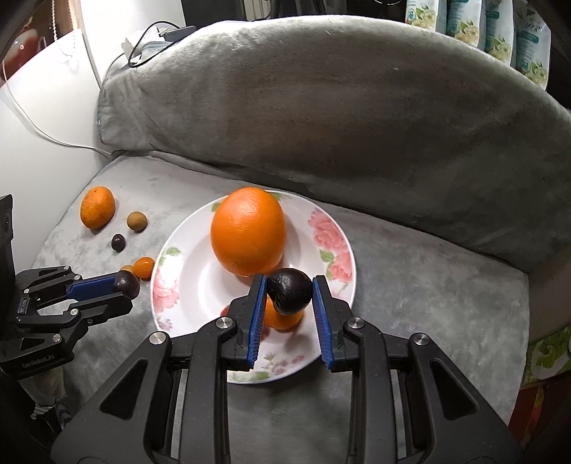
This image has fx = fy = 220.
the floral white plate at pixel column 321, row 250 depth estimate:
190 mm
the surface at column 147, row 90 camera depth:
223 mm
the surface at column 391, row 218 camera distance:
219 mm
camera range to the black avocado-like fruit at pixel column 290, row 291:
114 mm
